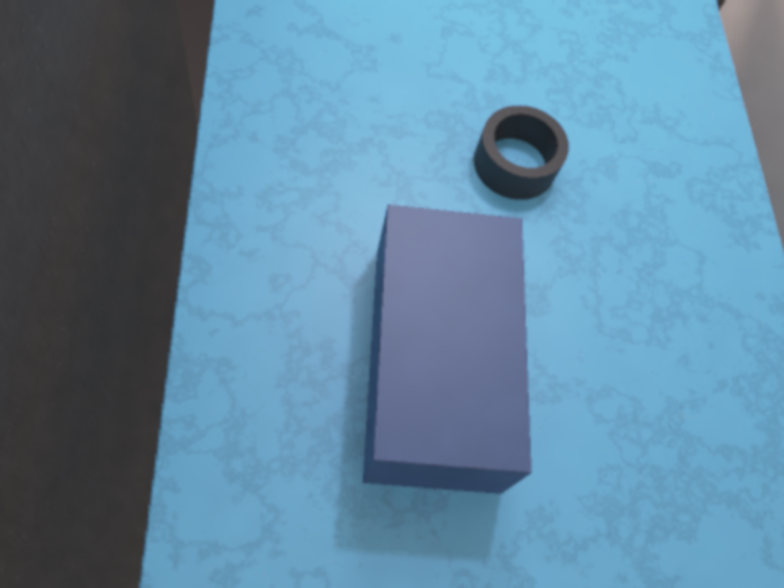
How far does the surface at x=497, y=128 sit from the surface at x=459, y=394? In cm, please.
36.4
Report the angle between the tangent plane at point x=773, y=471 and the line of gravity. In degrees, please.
90
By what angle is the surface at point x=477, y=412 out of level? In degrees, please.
0
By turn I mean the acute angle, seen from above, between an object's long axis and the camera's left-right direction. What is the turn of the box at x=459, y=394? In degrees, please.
87
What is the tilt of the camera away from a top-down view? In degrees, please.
26
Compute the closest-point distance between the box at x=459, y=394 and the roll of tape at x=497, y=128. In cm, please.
9.1
